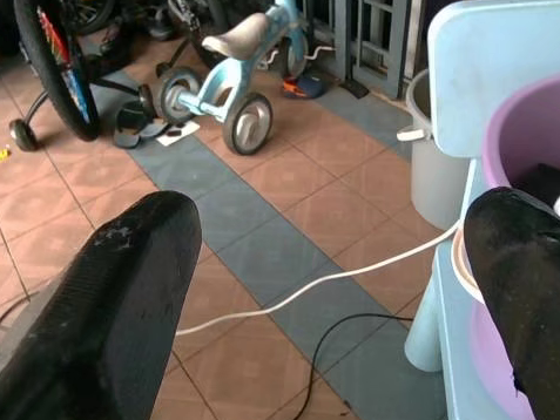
Query: Say whether point (251, 114) is located less than 3 feet from the camera that shot this.
Result: No
Query: Point (368, 290) to the tiled floor at (292, 192), how far? Round it.
Result: 1 foot
Query: What's the depth to the tiled floor at (292, 192)? Round it.
Result: 4 feet
Query: When you look at this photo, can you tell me which of the two, point (72, 109) or point (368, 290), is positioned farther away from the camera that took it?
Result: Point (72, 109)
Query: Depth reading at point (362, 161)? Round it.
Result: 4 feet
